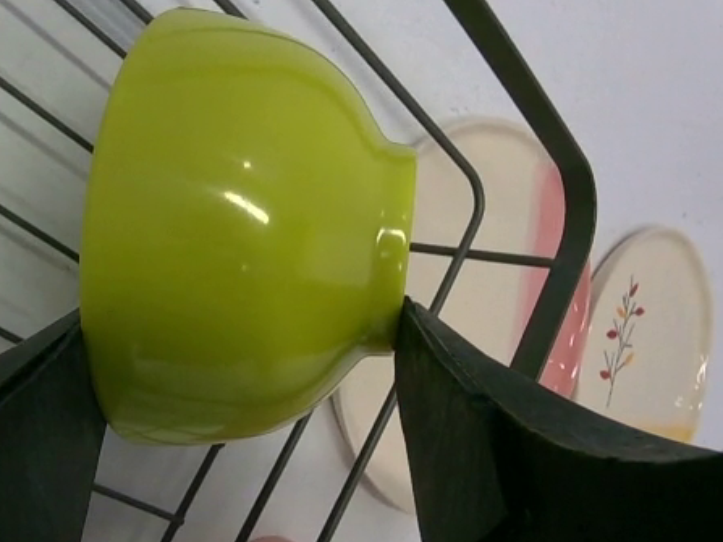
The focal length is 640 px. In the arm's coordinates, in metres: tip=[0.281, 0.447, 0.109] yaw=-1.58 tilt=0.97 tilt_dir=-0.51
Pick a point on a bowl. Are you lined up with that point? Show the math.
Bowl: at (232, 258)
Where the gripper would land, going straight down: (254, 315)
Gap right in the image ≈ -0.021 m
Gap up in the image ≈ 0.017 m
Image right, in the arm's axes = (cos(yaw), sin(yaw)) = (cos(-1.58), sin(-1.58)) = (-0.009, -1.000)
Image up, in the arm's axes = (-sin(yaw), cos(yaw)) = (1.000, -0.009)
Move = gap right × image right + gap up × image up = -0.021 × (-0.009, -1.000) + 0.017 × (1.000, -0.009) = (0.017, 0.021) m
New position = tip + move = (0.281, 0.447) + (0.017, 0.021) = (0.298, 0.468) m
Distance to move = √(0.017² + 0.021²) = 0.027 m
Lined up (within 0.02 m)? 0.027 ≥ 0.02, so no
